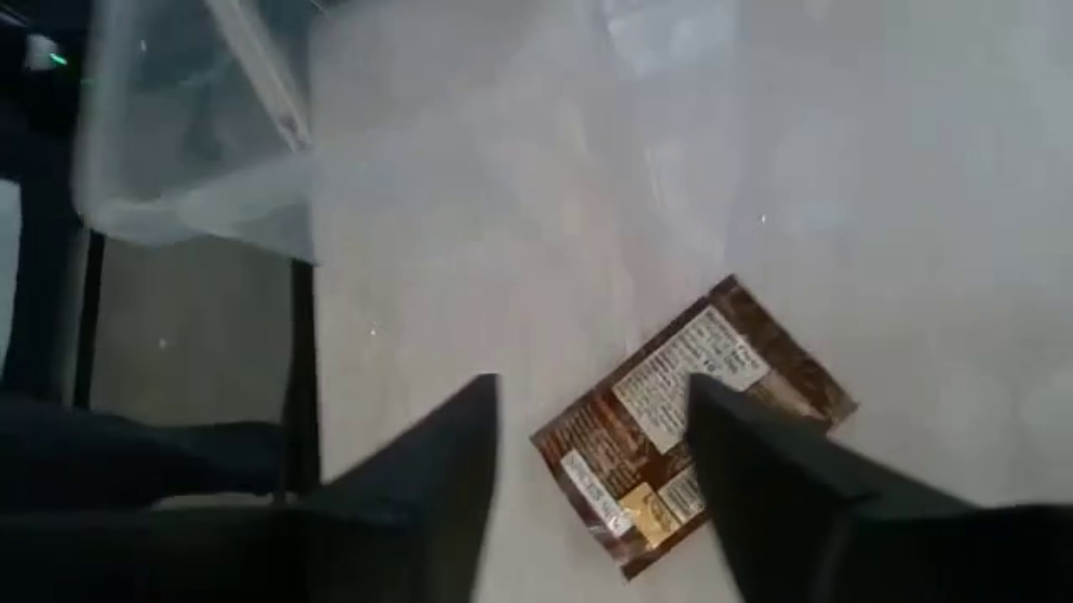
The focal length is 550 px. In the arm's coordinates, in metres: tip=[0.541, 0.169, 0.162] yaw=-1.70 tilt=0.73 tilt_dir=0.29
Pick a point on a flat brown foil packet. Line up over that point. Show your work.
Flat brown foil packet: pixel (658, 402)
Where the gripper would land: (685, 436)
Error right in the picture ~ -0.012 m
Error up in the picture ~ 0.016 m
Picture right, in the arm's axes = (cos(yaw), sin(yaw)) = (cos(-1.70), sin(-1.70)) = (-0.129, -0.992)
Picture up, in the arm's axes = (-sin(yaw), cos(yaw)) = (0.992, -0.129)
Move = error right * picture right + error up * picture up = -0.012 * (-0.129, -0.992) + 0.016 * (0.992, -0.129) = (0.017, 0.010) m
Goal = tip + move = (0.541, 0.169) + (0.017, 0.010) = (0.558, 0.179) m
Length of the move = sqrt(0.017**2 + 0.010**2) = 0.01972 m
Already lined up (within 0.02 m)? 0.01972 < 0.02, so yes
